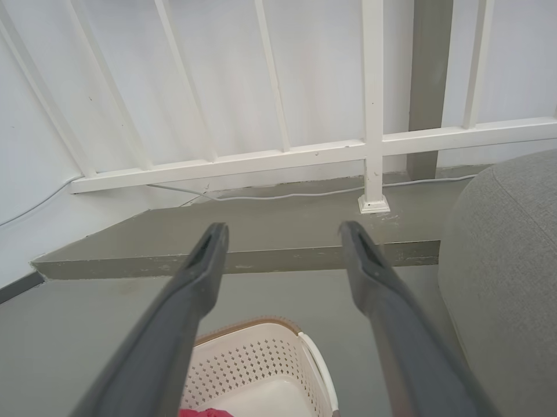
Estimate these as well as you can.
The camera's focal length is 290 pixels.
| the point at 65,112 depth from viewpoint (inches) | 29 |
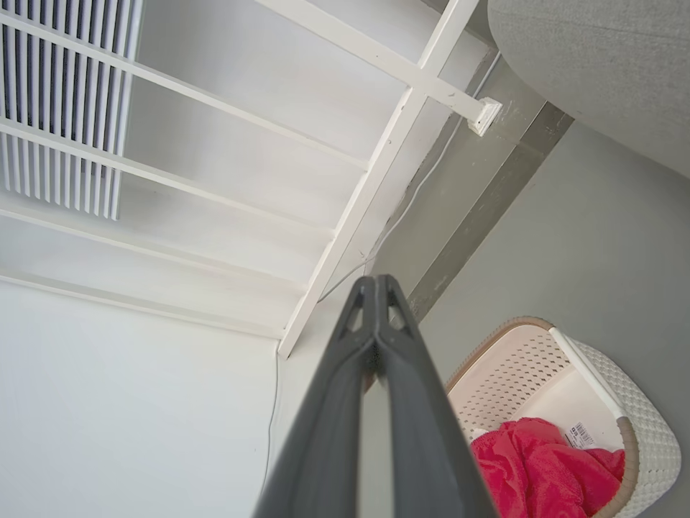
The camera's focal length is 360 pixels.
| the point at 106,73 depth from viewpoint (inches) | 25 |
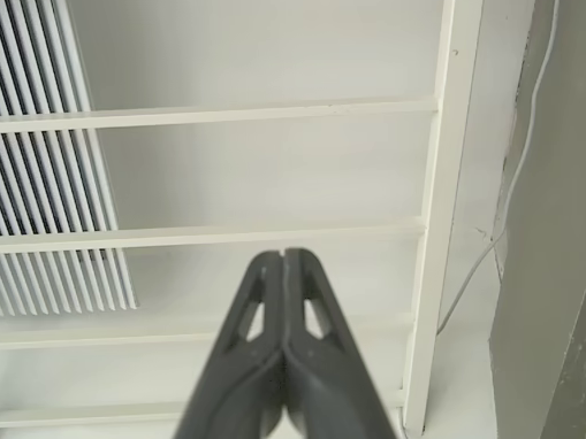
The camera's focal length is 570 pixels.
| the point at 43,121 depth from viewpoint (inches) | 29 |
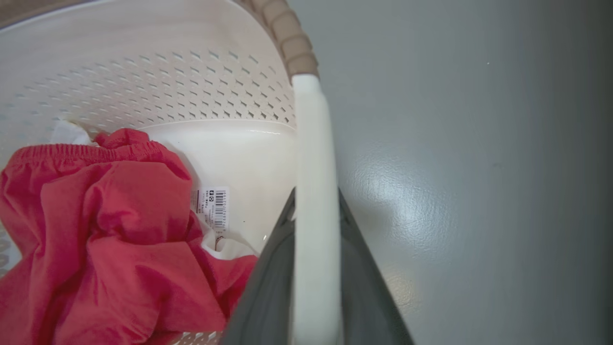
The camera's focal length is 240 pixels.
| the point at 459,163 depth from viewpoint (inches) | 7 |
